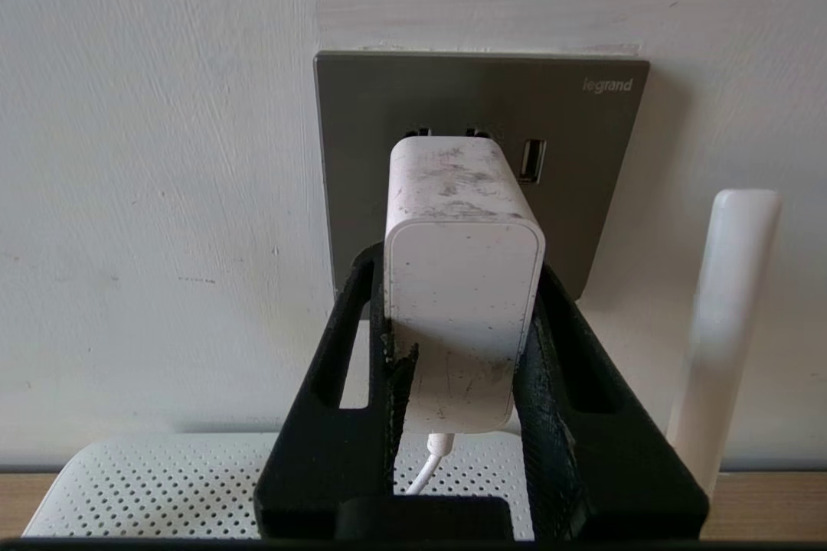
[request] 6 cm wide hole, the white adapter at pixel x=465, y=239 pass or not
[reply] yes
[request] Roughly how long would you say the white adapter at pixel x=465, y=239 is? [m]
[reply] 0.071
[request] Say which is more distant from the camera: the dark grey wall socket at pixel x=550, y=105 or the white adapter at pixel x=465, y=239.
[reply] dark grey wall socket
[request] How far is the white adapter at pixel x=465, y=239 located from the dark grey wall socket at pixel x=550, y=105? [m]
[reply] 0.065
